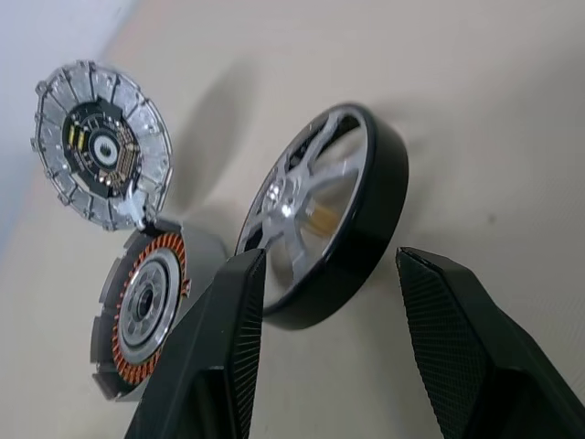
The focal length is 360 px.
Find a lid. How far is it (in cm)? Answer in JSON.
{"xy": [101, 141], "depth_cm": 20.3}
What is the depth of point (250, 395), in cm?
7.2
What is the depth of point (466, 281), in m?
0.075
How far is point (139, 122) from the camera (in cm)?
19.8
